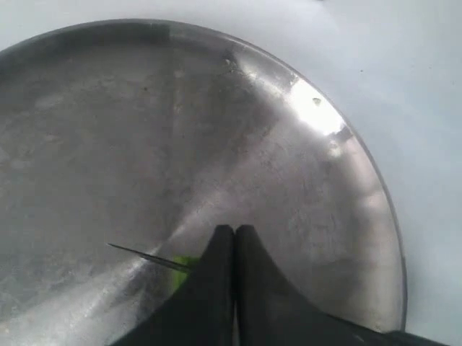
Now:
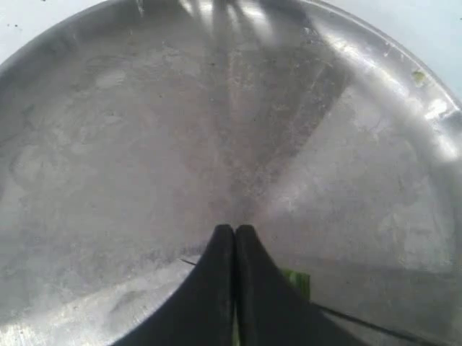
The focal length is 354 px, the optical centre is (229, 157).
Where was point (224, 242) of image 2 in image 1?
on the gripper
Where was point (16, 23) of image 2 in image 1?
out of view
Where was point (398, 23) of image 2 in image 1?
[309, 63]
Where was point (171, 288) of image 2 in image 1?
[96, 297]
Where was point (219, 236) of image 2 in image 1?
on the gripper
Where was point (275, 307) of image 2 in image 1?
on the gripper
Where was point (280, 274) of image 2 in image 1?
on the gripper
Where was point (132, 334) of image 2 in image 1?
on the gripper
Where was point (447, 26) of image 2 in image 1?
[349, 67]
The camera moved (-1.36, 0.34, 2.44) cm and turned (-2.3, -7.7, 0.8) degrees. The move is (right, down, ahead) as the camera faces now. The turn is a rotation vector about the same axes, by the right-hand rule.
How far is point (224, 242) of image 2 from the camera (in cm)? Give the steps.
In image 1: it moves with the camera, so can't triangulate
Estimated depth: about 10.1 cm
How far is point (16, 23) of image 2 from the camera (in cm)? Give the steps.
In image 1: out of view, so can't triangulate
Estimated depth: about 20.3 cm
